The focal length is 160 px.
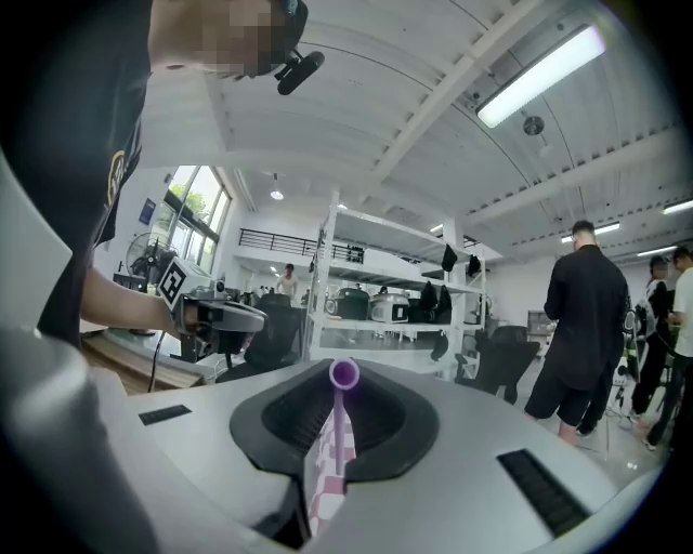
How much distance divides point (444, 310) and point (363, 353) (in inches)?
36.56

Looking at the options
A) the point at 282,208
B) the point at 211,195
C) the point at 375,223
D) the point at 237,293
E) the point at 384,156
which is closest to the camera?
the point at 375,223

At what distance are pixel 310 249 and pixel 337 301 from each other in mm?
5944

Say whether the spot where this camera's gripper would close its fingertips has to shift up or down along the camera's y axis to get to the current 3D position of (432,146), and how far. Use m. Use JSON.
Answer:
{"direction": "up", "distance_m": 1.506}

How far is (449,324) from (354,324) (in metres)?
1.177

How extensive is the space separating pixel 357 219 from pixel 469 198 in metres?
2.162

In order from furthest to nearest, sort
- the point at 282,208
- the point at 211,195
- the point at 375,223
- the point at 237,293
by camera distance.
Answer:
1. the point at 282,208
2. the point at 237,293
3. the point at 211,195
4. the point at 375,223

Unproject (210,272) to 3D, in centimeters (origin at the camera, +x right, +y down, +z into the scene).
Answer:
(-486.6, -14.9, 488.6)

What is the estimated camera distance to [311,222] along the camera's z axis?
23.108 feet

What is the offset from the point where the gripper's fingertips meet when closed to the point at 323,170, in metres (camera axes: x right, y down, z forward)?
(-0.272, -1.343, 1.669)

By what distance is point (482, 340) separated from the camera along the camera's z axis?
5.006ft

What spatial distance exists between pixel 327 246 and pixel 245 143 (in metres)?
1.813

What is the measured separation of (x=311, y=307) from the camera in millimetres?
1584

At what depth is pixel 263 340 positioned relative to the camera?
53.30 inches

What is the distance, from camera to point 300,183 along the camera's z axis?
5003mm

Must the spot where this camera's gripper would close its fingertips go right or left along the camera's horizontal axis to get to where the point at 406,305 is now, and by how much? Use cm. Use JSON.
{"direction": "right", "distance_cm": 56.0}

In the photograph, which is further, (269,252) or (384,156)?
(269,252)

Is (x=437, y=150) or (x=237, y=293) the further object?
(x=237, y=293)

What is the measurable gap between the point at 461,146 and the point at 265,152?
7.427 feet

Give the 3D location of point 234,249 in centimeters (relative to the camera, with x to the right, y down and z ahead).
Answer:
(-469.1, -113.1, 604.5)

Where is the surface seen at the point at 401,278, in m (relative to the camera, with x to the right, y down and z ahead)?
(0.457, 0.020, 1.319)

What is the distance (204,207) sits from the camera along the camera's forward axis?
3929mm

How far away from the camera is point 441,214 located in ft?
7.542

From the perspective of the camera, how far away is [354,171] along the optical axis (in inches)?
74.29

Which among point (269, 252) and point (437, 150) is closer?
point (437, 150)

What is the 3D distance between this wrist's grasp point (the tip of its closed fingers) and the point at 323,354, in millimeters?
1518

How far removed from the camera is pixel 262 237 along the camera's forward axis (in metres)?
6.514
